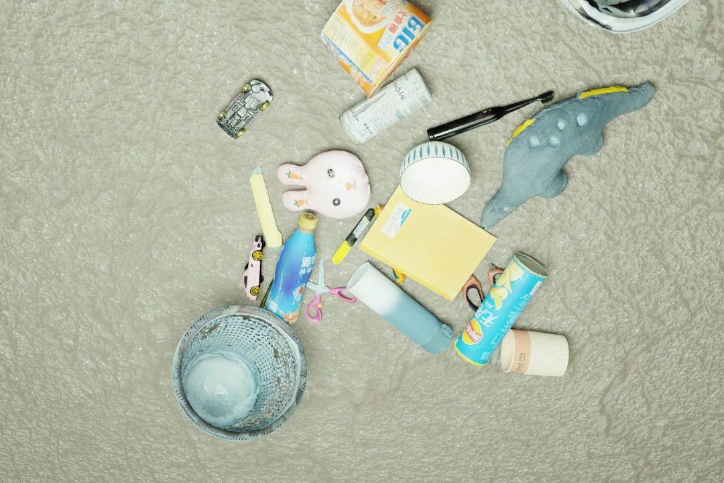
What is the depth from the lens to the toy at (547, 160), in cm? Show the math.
Opposite edges: (619, 85), (482, 228)
Real size parallel to the image plane: about 32.2 cm
Apparent size = sqrt((619 - 482)^2 + (228 - 85)^2) = 198 px
Focal length: about 620 px
Distance = focal length * real size / apparent size = 620 * 32.2 / 198 = 100.8 cm
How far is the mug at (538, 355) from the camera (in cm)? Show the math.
Opposite edges: (500, 350), (569, 356)
Real size parallel to the image plane: about 13.2 cm
Apparent size = sqrt((569 - 500)^2 + (356 - 350)^2) = 69 px
Distance = focal length * real size / apparent size = 620 * 13.2 / 69 = 118.6 cm
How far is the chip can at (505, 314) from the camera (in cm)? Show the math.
Opposite edges: (534, 258), (465, 359)
Real size parallel to the image plane: about 22.1 cm
Apparent size = sqrt((534 - 465)^2 + (359 - 258)^2) = 122 px
Distance = focal length * real size / apparent size = 620 * 22.1 / 122 = 112.3 cm
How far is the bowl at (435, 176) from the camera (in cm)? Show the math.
Opposite edges: (399, 174), (470, 174)
Real size parallel to the image plane: about 11.7 cm
Apparent size = 470 - 399 = 71 px
Distance = focal length * real size / apparent size = 620 * 11.7 / 71 = 102.2 cm
